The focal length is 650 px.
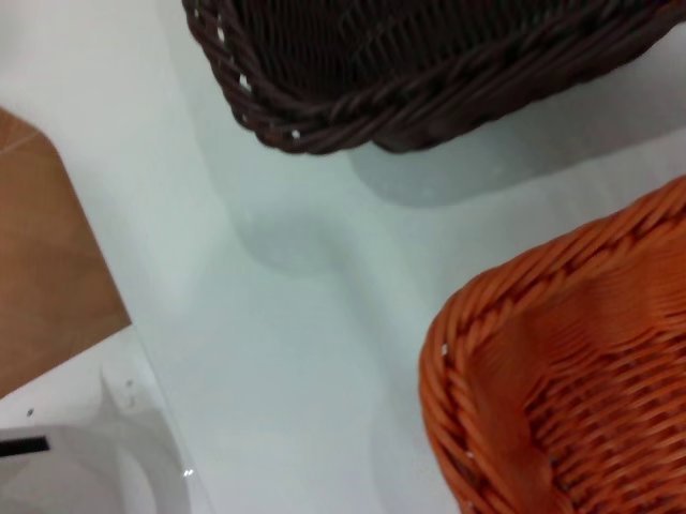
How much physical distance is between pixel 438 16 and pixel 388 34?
25 millimetres

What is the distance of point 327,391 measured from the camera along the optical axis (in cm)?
28.5

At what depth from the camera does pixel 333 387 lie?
0.285 meters

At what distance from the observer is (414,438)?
0.904ft

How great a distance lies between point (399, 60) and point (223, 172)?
0.100m

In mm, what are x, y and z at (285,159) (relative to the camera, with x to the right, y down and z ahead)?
(-31, -48, 312)

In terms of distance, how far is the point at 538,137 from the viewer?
0.295 m

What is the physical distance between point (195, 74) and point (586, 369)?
0.759ft

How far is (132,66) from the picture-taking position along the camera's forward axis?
13.23 inches

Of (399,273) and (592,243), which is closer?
(592,243)

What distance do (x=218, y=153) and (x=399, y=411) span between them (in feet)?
0.494

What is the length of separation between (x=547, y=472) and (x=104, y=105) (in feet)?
0.887

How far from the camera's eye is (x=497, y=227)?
0.289 meters

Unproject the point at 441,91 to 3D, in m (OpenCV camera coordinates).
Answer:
(0.030, -0.055, 0.215)

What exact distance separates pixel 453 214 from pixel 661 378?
0.107 m

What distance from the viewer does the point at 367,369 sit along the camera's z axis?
0.284 metres

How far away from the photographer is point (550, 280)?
19.4cm

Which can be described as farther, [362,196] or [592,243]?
[362,196]

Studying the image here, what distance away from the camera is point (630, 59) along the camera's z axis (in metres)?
0.288

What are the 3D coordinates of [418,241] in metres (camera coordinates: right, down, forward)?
(0.031, -0.008, 0.293)

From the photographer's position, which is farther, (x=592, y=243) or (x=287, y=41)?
(x=287, y=41)
